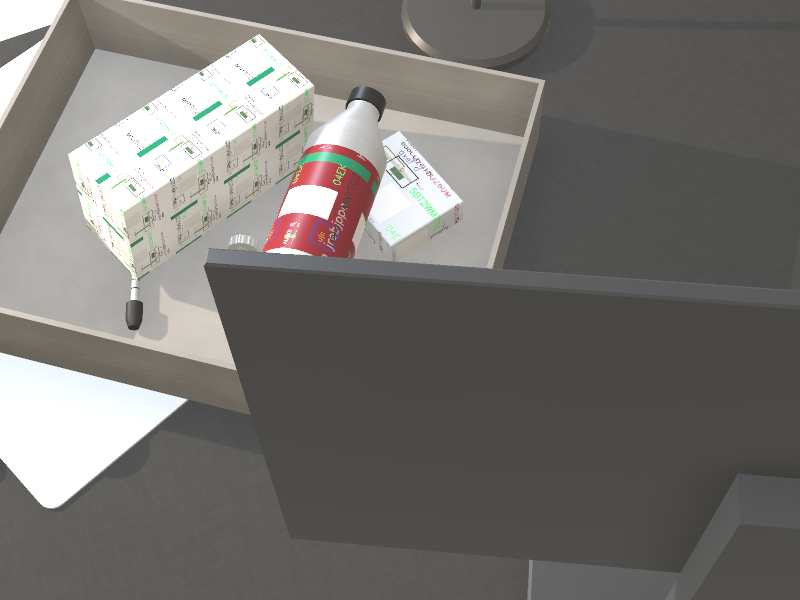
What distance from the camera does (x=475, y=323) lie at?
486mm

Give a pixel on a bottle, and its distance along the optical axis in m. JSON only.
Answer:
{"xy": [334, 183], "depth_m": 0.896}

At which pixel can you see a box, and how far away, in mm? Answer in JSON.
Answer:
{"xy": [410, 202], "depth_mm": 965}

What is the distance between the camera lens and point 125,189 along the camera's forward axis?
34.50 inches

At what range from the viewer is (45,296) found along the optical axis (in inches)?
37.91

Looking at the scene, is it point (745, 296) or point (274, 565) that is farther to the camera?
point (274, 565)

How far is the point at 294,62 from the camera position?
1.024m

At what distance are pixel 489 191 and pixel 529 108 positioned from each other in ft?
0.241

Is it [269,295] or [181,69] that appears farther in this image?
[181,69]

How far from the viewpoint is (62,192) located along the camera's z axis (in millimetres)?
1011

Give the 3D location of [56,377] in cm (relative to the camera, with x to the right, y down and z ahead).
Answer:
(-25.9, 5.8, 93.1)

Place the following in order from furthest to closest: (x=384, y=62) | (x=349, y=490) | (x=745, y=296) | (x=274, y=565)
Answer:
(x=384, y=62), (x=274, y=565), (x=349, y=490), (x=745, y=296)

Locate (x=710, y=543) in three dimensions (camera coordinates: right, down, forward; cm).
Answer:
(16.1, 12.6, 64.2)

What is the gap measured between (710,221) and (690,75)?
0.149 m

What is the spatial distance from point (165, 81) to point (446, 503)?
54.7 centimetres

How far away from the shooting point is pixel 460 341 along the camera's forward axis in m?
0.500

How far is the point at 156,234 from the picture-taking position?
3.028ft

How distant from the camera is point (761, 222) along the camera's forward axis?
98.6 centimetres

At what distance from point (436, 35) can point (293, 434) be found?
1.819ft
